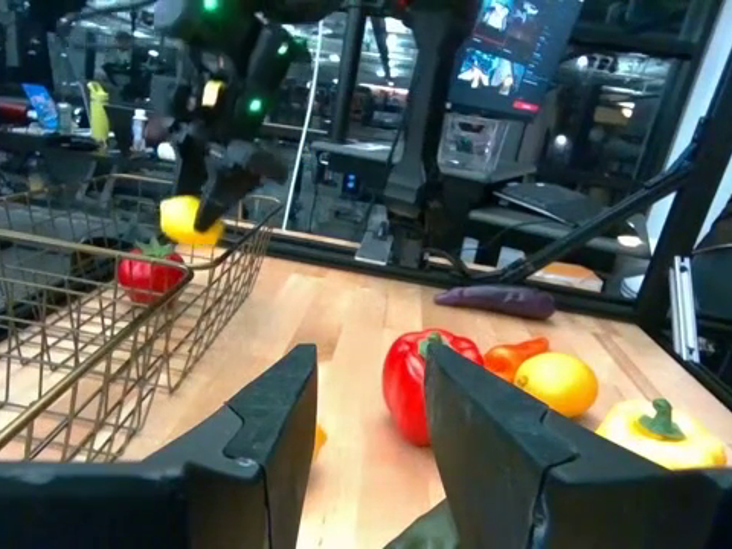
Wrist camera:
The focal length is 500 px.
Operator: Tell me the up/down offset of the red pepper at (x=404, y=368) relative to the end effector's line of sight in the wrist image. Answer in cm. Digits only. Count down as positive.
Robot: +13.5
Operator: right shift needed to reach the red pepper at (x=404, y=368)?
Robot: Yes.
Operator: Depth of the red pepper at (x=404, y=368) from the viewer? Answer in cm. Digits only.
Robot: 37.3
